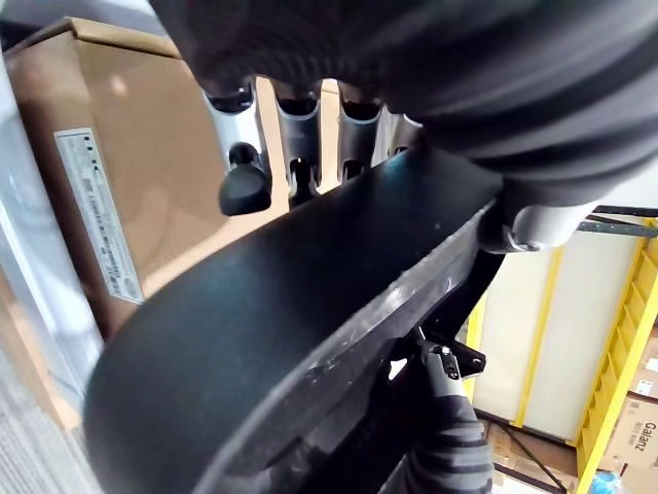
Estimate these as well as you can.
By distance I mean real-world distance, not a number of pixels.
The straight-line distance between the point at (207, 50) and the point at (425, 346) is 0.157 meters.
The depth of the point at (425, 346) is 0.173 meters.
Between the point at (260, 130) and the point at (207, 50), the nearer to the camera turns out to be the point at (207, 50).
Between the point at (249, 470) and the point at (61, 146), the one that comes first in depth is the point at (249, 470).
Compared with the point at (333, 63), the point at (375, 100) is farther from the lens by 0.048 meters.
